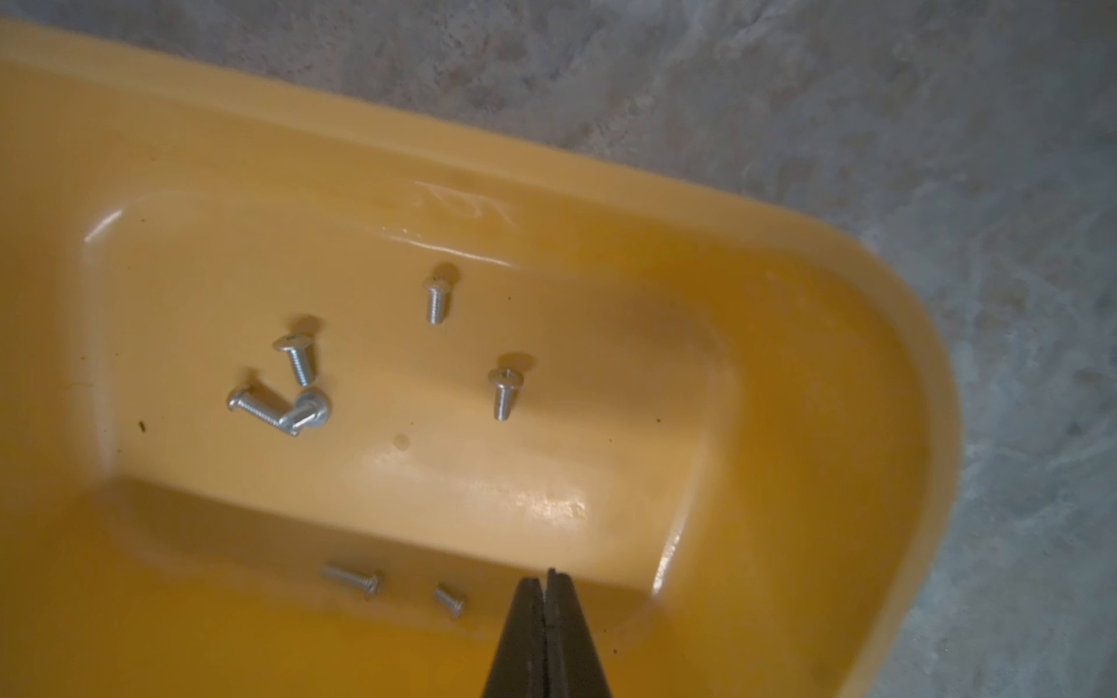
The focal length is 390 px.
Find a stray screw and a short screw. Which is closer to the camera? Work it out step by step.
Stray screw: pixel (366, 583), depth ≈ 15.9 cm
Short screw: pixel (436, 284), depth ≈ 12.6 cm
Comparison: 12.6 < 15.9
Closer: short screw
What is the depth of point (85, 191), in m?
0.117
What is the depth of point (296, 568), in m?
0.160
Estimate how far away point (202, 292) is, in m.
0.132
